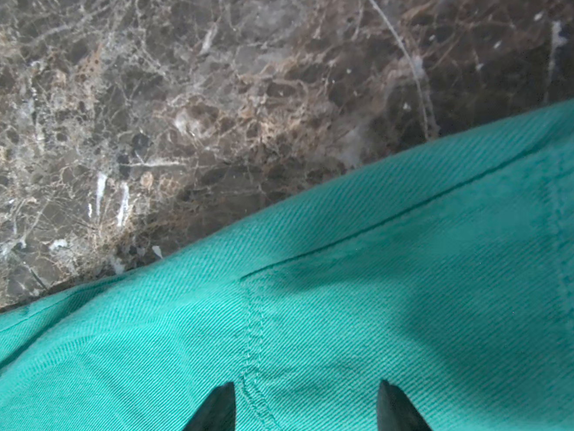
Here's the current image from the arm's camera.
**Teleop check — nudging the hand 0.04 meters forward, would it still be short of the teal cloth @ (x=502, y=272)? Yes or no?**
no

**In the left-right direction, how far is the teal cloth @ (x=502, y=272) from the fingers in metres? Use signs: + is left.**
-0.073

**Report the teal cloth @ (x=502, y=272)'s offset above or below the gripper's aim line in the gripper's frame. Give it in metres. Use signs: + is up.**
0.026

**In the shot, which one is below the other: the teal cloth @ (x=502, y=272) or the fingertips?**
the fingertips

